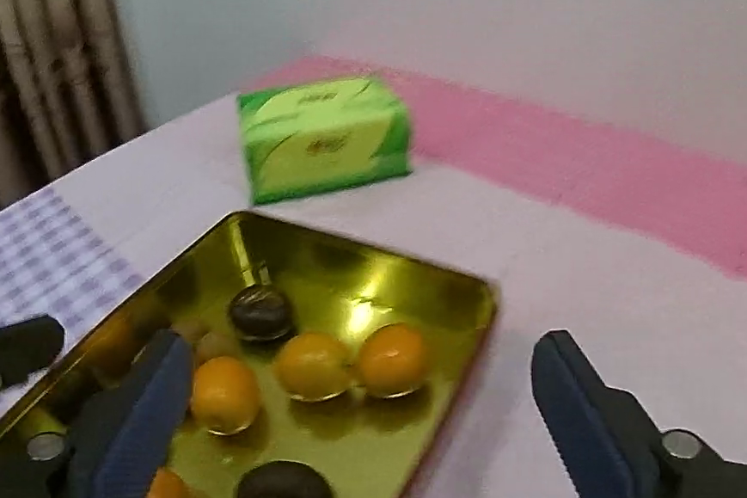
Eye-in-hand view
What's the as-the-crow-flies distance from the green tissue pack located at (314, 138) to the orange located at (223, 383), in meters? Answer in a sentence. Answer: The green tissue pack located at (314, 138) and the orange located at (223, 383) are 0.212 meters apart.
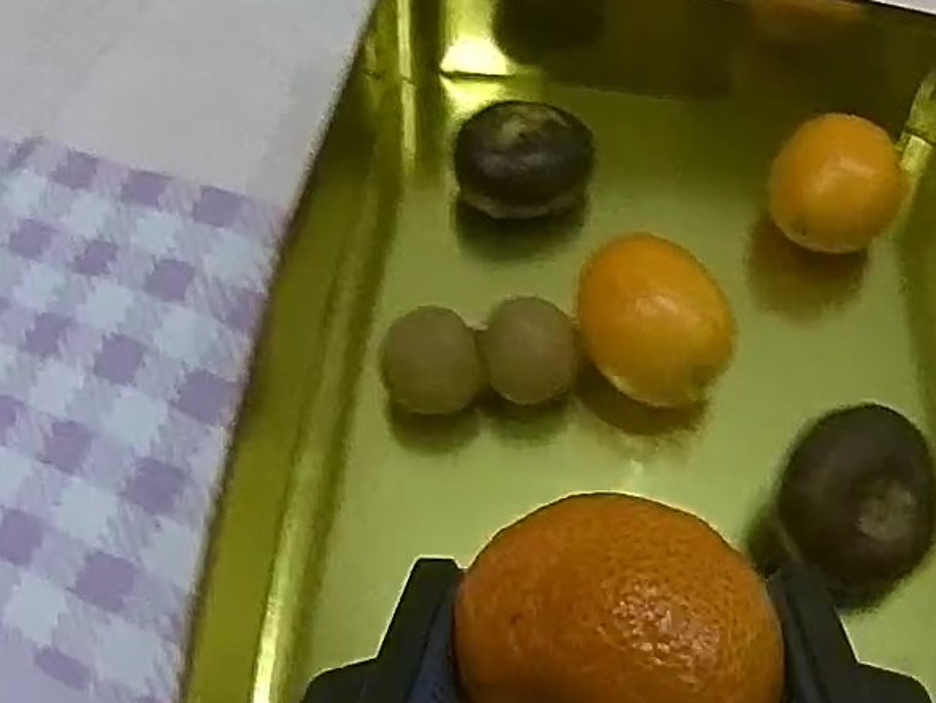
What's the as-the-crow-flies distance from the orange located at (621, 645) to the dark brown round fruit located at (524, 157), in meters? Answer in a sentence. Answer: The orange located at (621, 645) and the dark brown round fruit located at (524, 157) are 0.177 meters apart.
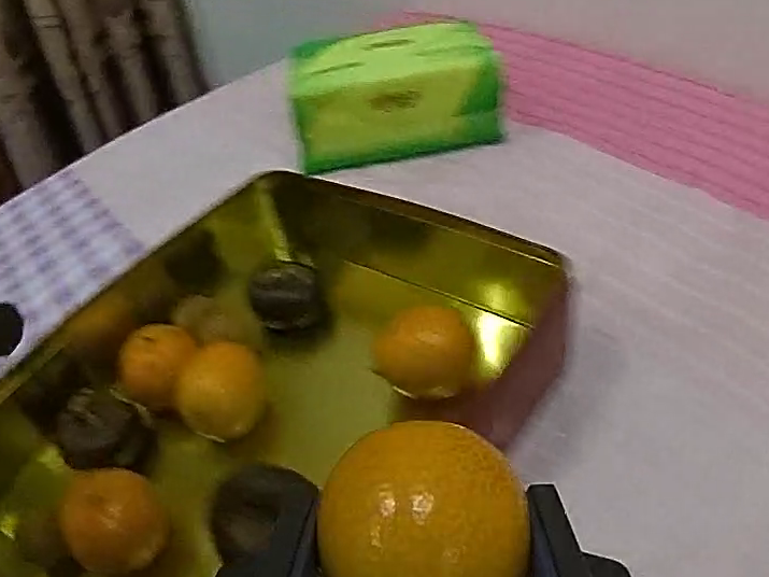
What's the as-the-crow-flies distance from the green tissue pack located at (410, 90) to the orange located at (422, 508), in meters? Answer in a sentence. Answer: The green tissue pack located at (410, 90) and the orange located at (422, 508) are 0.335 meters apart.
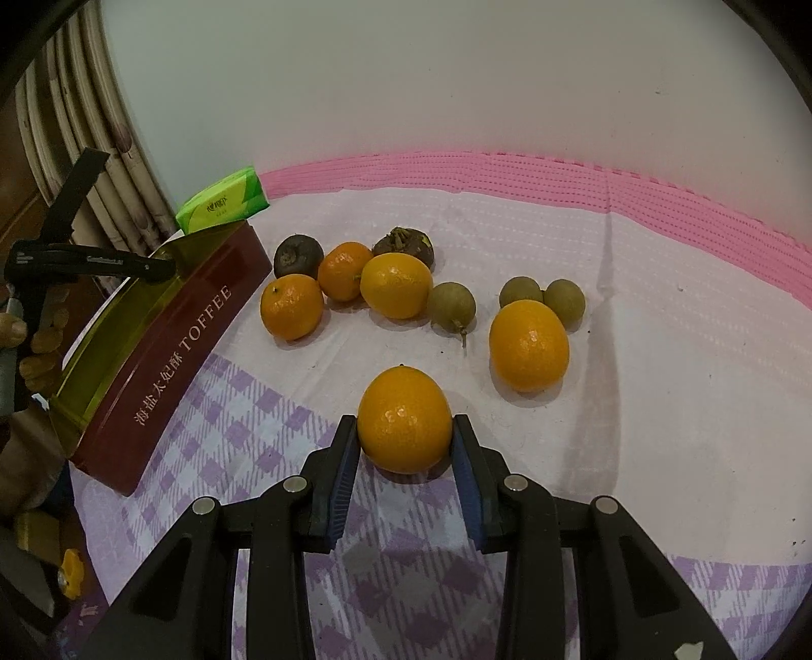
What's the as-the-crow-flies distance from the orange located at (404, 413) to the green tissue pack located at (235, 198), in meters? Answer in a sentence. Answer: The orange located at (404, 413) and the green tissue pack located at (235, 198) are 0.410 meters apart.
